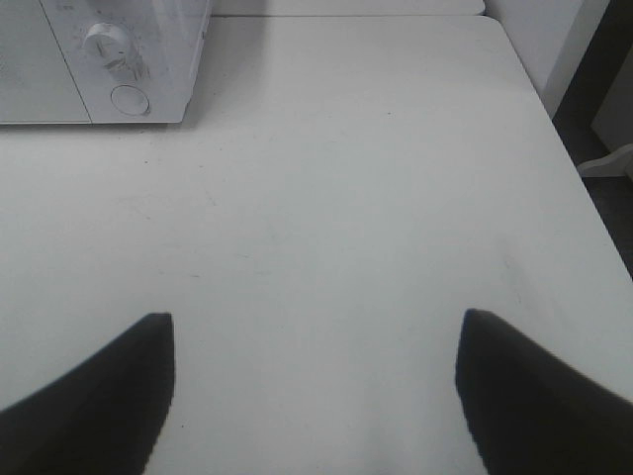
what is distance of the microwave to the camera
Tell me briefly. -> About 45.0 cm.
I need the width of the round button at pixel (131, 101). Answer in a sentence. -> I'd put it at 3.4 cm.
